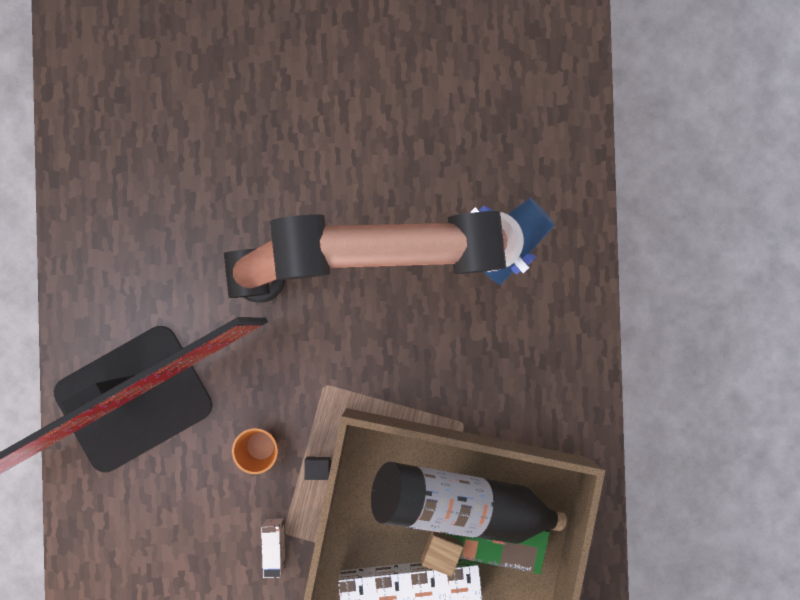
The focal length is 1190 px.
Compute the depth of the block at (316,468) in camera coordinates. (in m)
around 1.89 meters

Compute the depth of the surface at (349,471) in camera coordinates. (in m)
around 1.93 meters

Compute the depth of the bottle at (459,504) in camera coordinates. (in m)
around 1.69 meters

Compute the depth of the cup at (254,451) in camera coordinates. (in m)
around 1.93 meters

